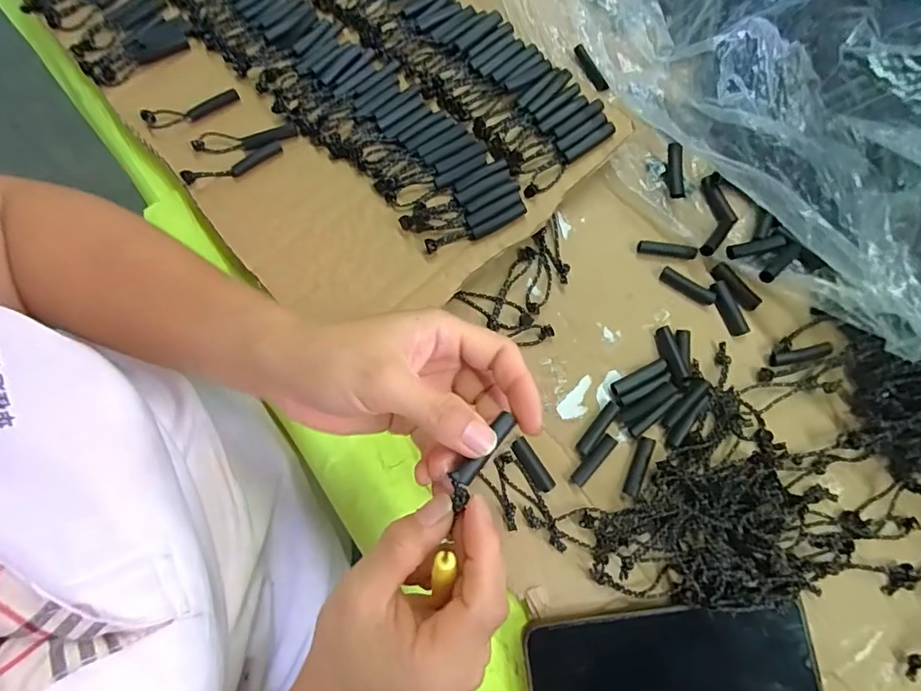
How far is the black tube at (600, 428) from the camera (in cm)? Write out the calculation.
Edge pixels: (616, 403), (579, 455)
True size ~ 4.0 cm
Size in pixels = sqrt((616 - 579)**2 + (455 - 403)**2) = 64 px
Focal length ~ 520 px
Depth = focal length * true size / size in pixels = 520 * 4.0 / 64 = 32.5 cm
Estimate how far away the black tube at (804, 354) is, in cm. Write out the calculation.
Edge pixels: (768, 359), (833, 349)
True size ~ 4.2 cm
Size in pixels = sqrt((833 - 768)**2 + (359 - 349)**2) = 66 px
Depth = focal length * true size / size in pixels = 520 * 4.2 / 66 = 33.1 cm
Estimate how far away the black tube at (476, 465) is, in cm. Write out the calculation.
Edge pixels: (511, 413), (457, 482)
True size ~ 3.8 cm
Size in pixels = sqrt((511 - 457)**2 + (482 - 413)**2) = 88 px
Depth = focal length * true size / size in pixels = 520 * 3.8 / 88 = 22.5 cm
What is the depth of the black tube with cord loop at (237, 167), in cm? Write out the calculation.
Edge pixels: (184, 181), (282, 151)
True size ~ 7.1 cm
Size in pixels = sqrt((282 - 184)**2 + (181 - 151)**2) = 102 px
Depth = focal length * true size / size in pixels = 520 * 7.1 / 102 = 36.2 cm
